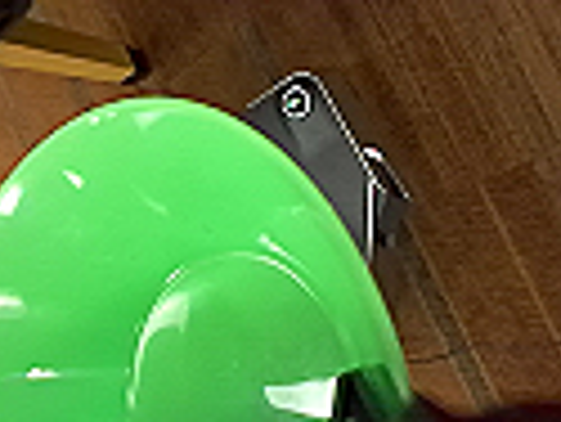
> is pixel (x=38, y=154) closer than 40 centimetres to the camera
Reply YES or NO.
YES
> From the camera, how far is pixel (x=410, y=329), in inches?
40.3 inches
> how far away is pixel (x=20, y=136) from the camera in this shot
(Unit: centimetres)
152.5 centimetres
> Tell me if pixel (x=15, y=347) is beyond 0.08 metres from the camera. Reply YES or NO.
YES
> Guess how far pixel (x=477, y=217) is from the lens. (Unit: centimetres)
90.6 centimetres
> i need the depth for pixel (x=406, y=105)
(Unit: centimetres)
92.7 centimetres
